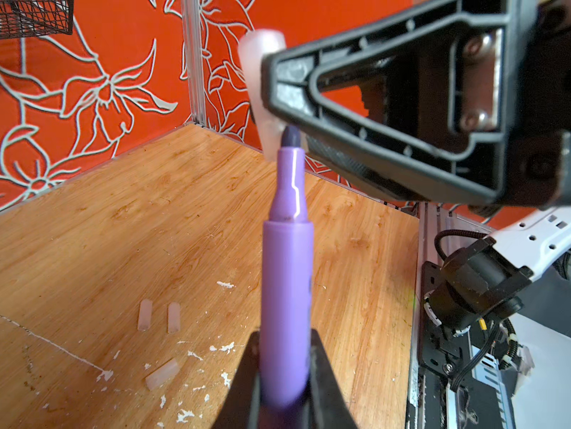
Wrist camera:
- depth reading for the purple pen seen at [288, 260] (centimeters): 6.3
- pixel [203, 43] depth beyond pixel [141, 223] (centimeters): 21.8
- pixel [322, 293] z distance from camera (centimeters): 41.3
- pixel [506, 390] z-depth (centimeters): 35.4
- pixel [115, 291] depth (from camera) (centimeters): 36.0
- d(the purple pen seen at [288, 260], pixel [115, 291]) (centimeters): 40.6
- pixel [553, 195] depth (from camera) (centimeters): 6.9
- pixel [173, 56] depth (from camera) (centimeters): 64.7
